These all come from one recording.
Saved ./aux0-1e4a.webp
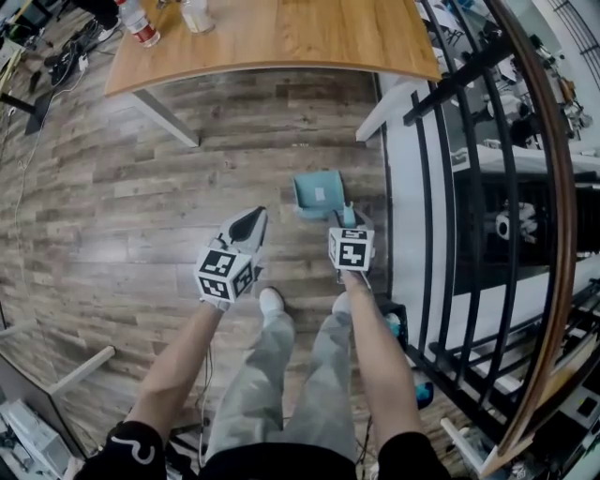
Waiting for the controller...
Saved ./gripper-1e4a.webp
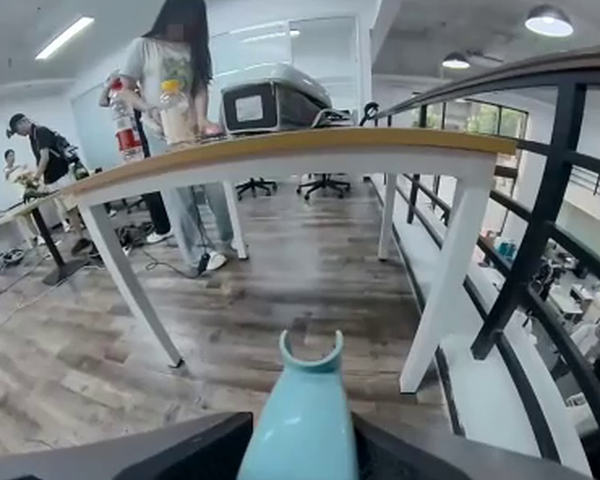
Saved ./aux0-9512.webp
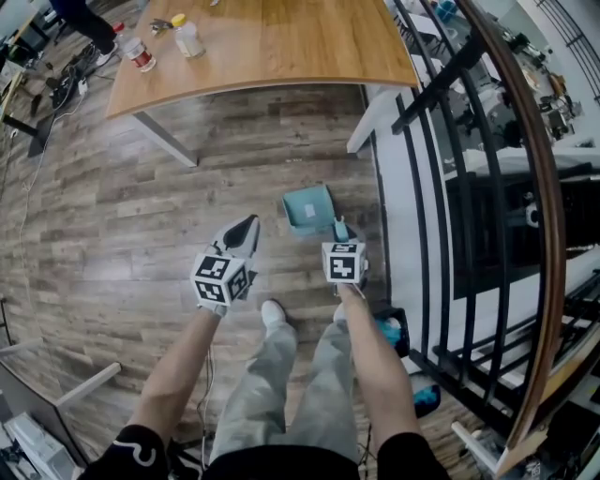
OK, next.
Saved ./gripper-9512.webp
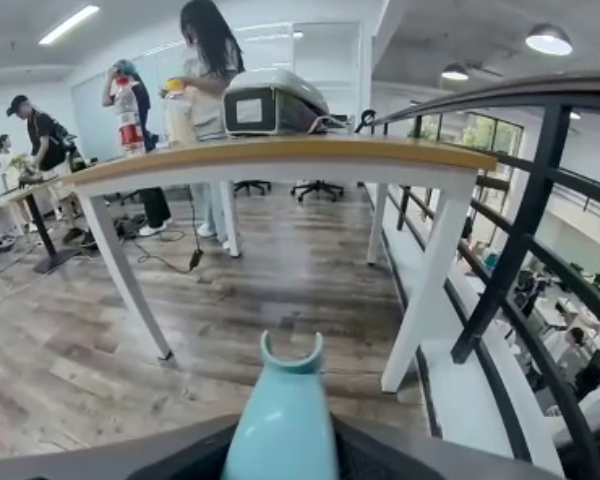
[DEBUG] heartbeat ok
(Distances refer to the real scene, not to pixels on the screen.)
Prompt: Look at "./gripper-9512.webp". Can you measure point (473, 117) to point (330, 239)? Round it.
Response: The distance is about 6.13 m.

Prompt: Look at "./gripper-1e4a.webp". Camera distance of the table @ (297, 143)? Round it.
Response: The table @ (297, 143) sits about 0.40 m away.

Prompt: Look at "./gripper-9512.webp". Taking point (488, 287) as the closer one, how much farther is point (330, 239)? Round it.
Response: 1.29 m more distance.

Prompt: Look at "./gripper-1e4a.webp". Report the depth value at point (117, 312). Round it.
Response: Maybe 1.19 m.

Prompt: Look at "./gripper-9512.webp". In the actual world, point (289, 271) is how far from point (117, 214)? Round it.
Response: 2.84 m or so.

